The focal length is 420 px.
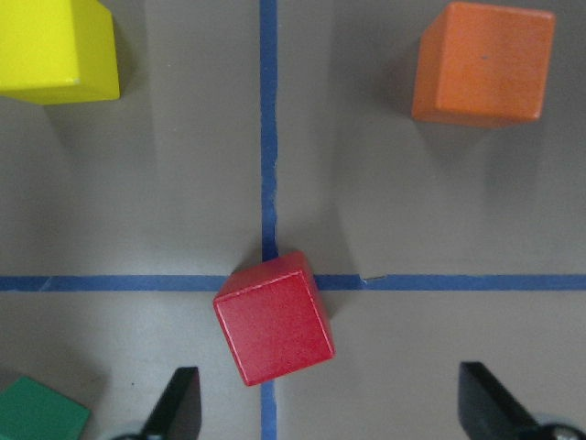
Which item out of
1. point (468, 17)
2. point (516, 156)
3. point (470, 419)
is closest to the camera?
point (470, 419)

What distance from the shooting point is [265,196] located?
0.824ft

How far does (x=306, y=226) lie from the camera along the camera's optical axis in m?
0.253

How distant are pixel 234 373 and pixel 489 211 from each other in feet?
0.604

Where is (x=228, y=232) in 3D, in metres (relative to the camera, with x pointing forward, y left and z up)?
(0.254, 0.042, -0.009)

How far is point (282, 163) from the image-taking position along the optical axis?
0.816 ft

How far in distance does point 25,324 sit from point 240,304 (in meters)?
0.153

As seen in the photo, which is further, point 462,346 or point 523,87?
point 462,346

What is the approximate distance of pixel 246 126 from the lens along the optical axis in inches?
9.70

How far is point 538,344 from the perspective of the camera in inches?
10.22

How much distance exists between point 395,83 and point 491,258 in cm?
11.9

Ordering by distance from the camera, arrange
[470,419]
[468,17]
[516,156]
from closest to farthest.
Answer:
[470,419] < [468,17] < [516,156]

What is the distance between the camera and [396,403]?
0.870 feet

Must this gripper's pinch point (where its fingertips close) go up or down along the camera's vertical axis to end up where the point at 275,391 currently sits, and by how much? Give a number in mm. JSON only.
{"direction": "down", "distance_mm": 50}

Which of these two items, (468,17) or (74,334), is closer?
(468,17)

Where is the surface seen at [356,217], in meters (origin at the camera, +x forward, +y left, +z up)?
(0.252, -0.035, 0.000)

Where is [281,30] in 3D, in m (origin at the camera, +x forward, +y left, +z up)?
(0.240, 0.010, 0.106)

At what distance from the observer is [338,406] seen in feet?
0.874

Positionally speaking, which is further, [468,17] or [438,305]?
[438,305]

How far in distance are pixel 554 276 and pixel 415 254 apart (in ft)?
0.280

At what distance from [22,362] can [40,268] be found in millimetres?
63

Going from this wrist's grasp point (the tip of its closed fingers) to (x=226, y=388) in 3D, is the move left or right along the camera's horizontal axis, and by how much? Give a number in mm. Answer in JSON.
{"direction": "left", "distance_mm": 56}

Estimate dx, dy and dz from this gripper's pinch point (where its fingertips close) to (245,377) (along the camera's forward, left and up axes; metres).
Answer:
(0.053, 0.037, -0.021)

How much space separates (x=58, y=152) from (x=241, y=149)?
0.356 ft

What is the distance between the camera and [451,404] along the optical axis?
0.869 feet

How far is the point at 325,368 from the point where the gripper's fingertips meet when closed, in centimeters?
11.0

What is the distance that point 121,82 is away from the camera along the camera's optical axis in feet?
0.799
